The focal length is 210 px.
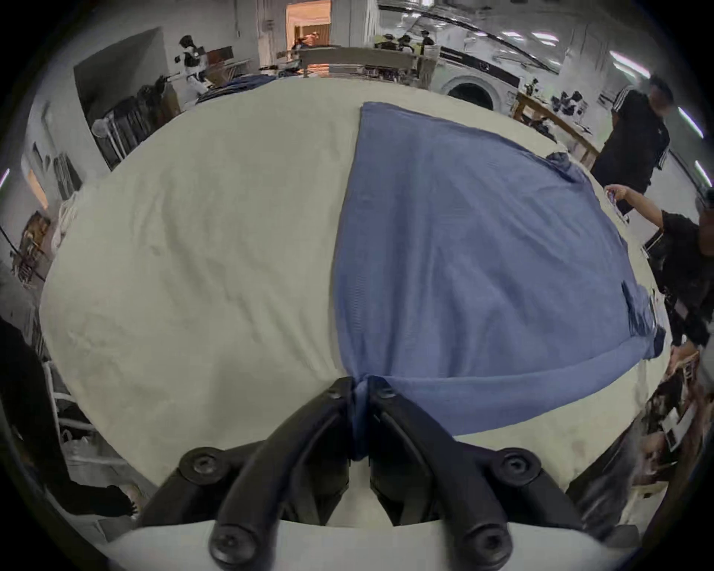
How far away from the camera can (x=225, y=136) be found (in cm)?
24.5

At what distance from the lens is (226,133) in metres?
0.252

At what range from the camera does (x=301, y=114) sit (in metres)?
0.283

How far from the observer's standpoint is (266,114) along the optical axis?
290 millimetres

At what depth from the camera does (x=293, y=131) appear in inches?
9.55

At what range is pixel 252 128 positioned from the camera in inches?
10.03

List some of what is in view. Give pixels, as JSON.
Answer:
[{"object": "shirt", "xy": [462, 251]}]
